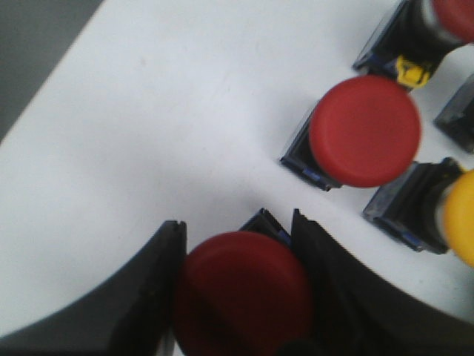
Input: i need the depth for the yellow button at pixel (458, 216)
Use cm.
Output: About 12.6 centimeters from the camera.
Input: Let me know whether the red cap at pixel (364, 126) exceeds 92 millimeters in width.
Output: No
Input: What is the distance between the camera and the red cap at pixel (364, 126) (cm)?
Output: It's about 12.5 centimeters away.
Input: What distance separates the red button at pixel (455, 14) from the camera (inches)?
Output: Estimated at 5.0 inches.
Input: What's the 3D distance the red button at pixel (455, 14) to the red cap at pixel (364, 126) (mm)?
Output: It's about 49 millimeters.
